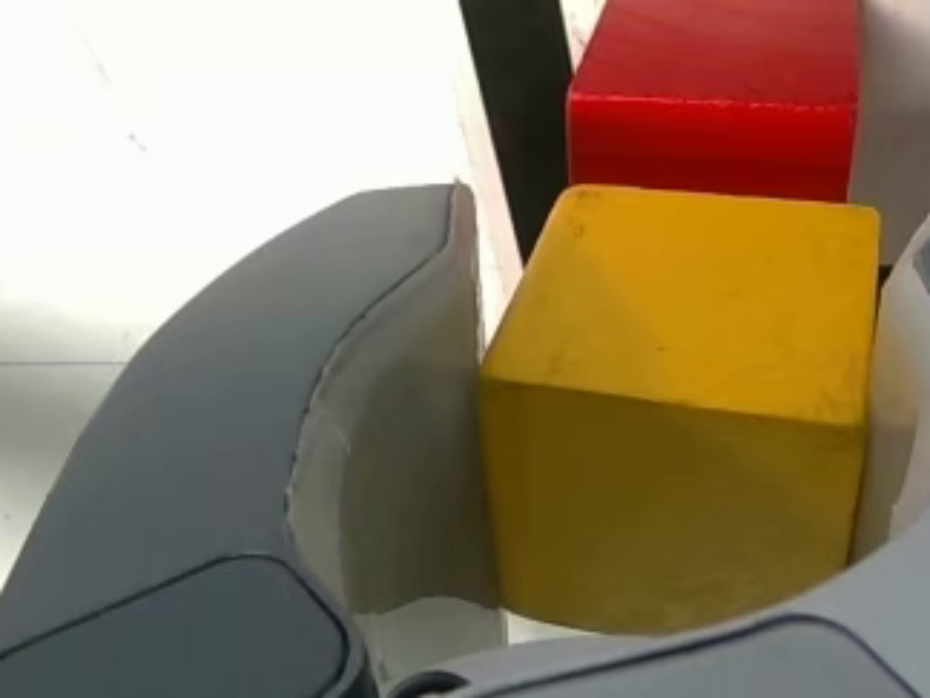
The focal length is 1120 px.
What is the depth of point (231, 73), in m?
0.22
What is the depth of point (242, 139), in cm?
22.8
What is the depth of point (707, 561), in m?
0.12
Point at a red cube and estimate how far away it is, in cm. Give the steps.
Location: (713, 90)
Edge pixels: (572, 85), (856, 95)
Size in the image = sqrt((856 - 572)**2 + (95 - 85)**2) = 284 px
Actual size ~ 3.9 cm
Depth = focal length * actual size / size in the image = 1120 * 3.9 / 284 = 15.4 cm
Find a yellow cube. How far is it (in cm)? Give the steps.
Location: (673, 371)
Edge pixels: (481, 399), (865, 428)
Size in the image = sqrt((865 - 481)**2 + (428 - 399)**2) = 385 px
Actual size ~ 3.7 cm
Depth = focal length * actual size / size in the image = 1120 * 3.7 / 385 = 10.8 cm
